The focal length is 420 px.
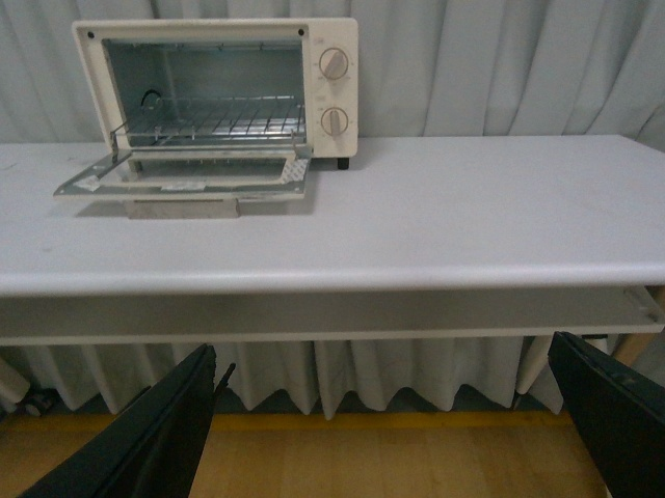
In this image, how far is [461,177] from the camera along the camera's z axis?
2.051 feet

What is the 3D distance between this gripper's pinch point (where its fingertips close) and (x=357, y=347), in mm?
839

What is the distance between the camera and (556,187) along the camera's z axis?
1.955 ft

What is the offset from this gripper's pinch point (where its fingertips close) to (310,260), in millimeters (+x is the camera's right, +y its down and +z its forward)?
(-31, -15, 328)

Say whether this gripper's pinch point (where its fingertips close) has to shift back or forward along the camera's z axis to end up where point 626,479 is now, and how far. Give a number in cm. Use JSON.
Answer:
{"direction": "back", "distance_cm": 2.2}

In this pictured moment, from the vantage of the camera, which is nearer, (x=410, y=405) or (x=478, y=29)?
(x=478, y=29)

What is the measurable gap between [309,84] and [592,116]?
54.1 cm

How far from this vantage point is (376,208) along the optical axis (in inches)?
21.25

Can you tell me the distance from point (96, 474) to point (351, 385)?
3.234ft

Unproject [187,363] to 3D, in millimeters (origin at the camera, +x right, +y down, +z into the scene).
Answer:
(-32, 24, 89)

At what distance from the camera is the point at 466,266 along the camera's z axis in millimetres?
430

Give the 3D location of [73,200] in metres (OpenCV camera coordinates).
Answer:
(-0.317, -0.065, 0.500)

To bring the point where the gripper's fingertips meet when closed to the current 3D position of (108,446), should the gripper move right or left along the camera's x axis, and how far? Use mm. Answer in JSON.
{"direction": "left", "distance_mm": 45}

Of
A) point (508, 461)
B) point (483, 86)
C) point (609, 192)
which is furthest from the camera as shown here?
point (508, 461)

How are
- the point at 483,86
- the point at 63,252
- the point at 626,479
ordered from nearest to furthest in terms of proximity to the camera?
the point at 626,479 < the point at 63,252 < the point at 483,86

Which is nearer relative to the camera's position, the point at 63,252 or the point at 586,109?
the point at 63,252

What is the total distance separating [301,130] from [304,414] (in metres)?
0.720

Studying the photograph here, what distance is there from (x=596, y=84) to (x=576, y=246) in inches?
16.73

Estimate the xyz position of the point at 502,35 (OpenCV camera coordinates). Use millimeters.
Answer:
(281, -363, 681)

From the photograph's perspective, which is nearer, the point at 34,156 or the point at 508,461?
the point at 34,156

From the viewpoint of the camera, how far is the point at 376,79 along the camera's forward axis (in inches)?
27.46

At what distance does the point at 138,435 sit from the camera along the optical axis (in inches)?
2.74

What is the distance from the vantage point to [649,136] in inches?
29.65

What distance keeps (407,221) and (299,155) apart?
0.188 meters

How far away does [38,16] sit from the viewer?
660mm

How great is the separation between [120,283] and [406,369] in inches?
28.61

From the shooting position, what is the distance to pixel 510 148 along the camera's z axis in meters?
0.742
